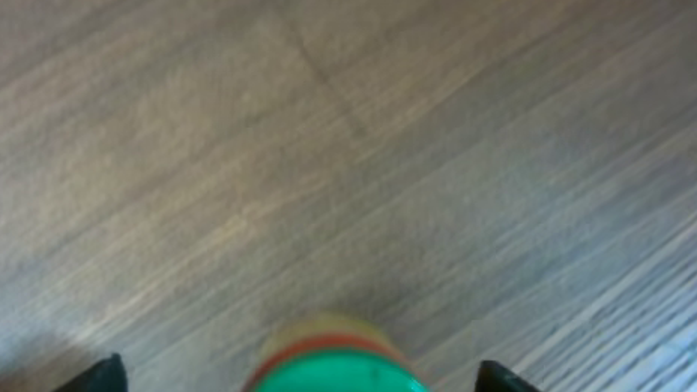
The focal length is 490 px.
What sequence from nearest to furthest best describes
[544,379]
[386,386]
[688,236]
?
[386,386] < [544,379] < [688,236]

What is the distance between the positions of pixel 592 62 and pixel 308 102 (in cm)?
15.3

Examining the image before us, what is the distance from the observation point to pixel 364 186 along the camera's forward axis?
0.810ft

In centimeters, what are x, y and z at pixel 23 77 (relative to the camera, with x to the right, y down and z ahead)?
(-18.2, -6.7, 25.5)

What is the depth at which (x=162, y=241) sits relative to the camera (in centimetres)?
23.4

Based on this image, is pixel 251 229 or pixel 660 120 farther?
pixel 660 120

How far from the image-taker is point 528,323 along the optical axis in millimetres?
233

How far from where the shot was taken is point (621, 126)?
0.864ft

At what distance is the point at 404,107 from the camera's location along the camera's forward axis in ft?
0.85

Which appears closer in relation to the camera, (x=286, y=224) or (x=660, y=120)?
(x=286, y=224)

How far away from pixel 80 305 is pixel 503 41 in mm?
259

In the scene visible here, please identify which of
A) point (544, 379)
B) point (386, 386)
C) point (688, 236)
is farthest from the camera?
point (688, 236)

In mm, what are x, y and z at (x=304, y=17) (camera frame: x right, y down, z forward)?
(-25, -100, 273)

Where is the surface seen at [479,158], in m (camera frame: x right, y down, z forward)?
(0.066, -0.019, 0.254)

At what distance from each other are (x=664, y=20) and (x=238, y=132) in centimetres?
23.9

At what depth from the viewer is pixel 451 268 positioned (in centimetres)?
23.8

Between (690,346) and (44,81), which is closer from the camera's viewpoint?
(690,346)

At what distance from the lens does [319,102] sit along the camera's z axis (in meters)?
0.26

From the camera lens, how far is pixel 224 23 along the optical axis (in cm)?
27.0

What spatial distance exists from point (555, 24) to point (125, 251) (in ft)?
0.84

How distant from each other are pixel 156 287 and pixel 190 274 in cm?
1.7

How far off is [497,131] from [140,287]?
196 mm

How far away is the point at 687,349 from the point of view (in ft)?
0.77
